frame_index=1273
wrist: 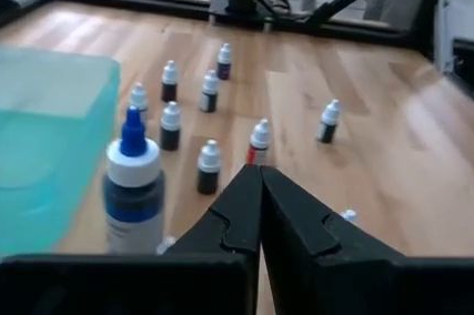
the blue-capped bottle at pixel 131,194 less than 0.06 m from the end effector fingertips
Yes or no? No.
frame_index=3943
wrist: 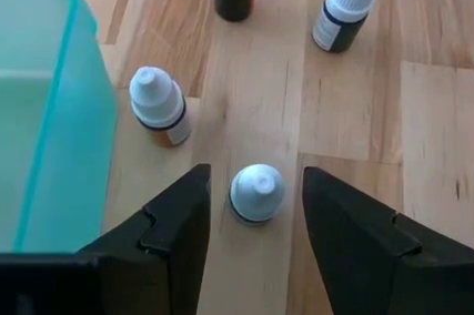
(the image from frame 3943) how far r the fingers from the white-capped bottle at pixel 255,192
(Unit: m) Around 0.010 m.
